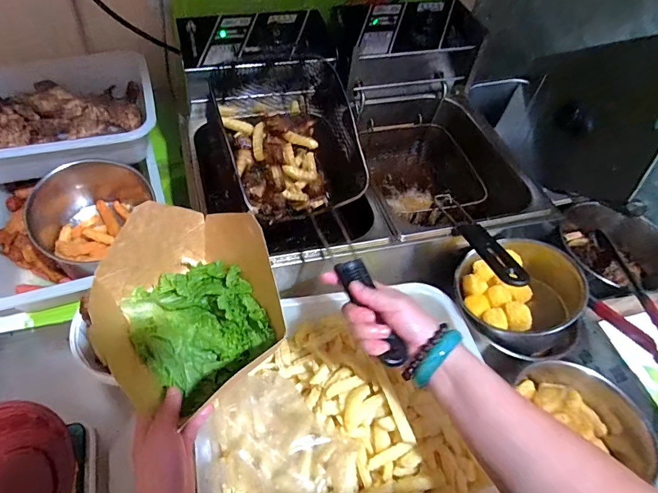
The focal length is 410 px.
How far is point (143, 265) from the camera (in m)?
0.371
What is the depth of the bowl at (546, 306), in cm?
58.0
